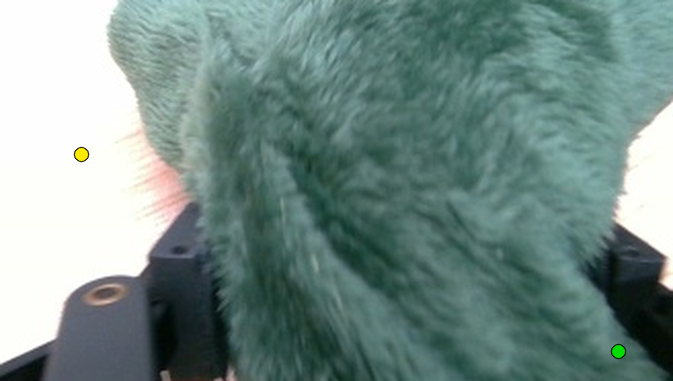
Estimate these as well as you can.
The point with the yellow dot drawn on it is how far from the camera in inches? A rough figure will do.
approximately 5 inches
